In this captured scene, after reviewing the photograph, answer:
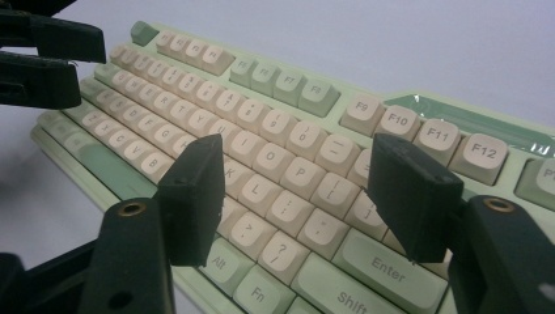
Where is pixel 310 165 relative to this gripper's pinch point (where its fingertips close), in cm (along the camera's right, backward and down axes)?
(0.8, -3.0, -0.2)

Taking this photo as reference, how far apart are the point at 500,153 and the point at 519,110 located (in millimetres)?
79

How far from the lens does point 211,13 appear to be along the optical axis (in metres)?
0.308

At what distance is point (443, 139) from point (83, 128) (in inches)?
9.10

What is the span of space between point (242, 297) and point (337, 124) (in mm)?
97

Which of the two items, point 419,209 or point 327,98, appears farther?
point 327,98

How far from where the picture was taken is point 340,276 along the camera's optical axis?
0.114m

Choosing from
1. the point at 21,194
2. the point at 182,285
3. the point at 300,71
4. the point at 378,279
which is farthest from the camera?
the point at 21,194

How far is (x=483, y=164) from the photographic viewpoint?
11.8 centimetres

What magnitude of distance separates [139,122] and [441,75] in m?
0.209

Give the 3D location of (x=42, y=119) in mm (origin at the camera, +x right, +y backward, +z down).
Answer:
(-179, -216, -28)

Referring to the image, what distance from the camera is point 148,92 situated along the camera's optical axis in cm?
20.3

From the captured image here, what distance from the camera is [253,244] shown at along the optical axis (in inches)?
5.05

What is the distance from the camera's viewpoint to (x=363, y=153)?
0.136m

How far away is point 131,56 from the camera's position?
22.7 cm

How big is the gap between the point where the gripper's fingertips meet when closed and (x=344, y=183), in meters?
0.031

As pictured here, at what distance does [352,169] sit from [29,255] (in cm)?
21.4

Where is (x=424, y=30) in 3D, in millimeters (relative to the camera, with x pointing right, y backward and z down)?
(117, -224, -100)

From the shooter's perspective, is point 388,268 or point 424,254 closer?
point 424,254

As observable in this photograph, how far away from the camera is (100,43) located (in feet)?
0.618

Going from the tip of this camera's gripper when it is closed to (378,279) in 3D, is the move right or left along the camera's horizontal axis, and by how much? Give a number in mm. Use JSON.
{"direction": "right", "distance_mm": 31}

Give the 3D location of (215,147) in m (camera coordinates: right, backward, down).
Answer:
(-0.020, -0.091, -0.003)

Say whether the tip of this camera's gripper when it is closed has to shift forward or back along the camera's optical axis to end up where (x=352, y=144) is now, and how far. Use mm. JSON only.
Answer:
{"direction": "forward", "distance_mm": 27}

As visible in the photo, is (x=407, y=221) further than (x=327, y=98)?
No

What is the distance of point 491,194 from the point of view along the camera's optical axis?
118 mm

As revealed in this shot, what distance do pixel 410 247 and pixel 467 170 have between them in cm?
6.8

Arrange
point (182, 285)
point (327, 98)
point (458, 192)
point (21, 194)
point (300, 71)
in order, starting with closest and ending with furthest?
point (458, 192)
point (182, 285)
point (327, 98)
point (300, 71)
point (21, 194)
